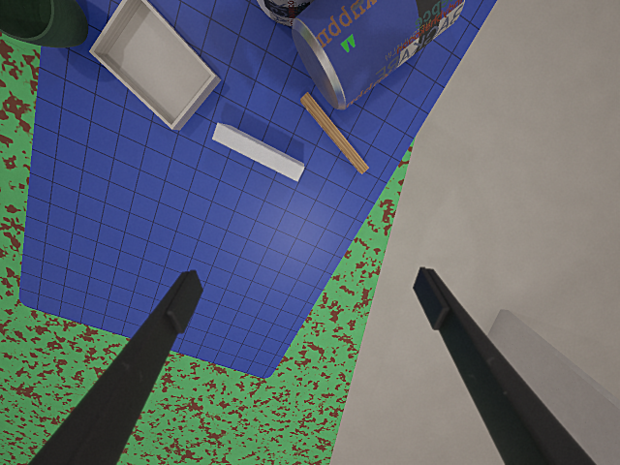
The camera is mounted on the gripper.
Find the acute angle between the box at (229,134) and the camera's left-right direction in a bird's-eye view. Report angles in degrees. 27
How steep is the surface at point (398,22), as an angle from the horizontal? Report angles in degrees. 23
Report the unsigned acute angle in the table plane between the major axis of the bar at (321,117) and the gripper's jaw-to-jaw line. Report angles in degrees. 47
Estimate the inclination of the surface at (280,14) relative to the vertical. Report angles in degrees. 0
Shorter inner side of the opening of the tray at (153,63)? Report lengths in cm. 6.0
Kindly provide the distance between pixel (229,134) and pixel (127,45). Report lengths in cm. 12.6
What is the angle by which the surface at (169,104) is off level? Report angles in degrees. 0
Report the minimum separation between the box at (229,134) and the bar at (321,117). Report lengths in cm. 3.8
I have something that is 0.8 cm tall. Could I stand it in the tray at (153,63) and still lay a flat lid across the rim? Yes.
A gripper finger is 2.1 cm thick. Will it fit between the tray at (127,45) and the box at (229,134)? Yes.
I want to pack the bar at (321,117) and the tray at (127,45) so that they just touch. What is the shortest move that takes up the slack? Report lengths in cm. 7.8
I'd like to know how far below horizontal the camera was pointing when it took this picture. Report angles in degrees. 69
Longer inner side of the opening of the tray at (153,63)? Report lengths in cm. 7.8
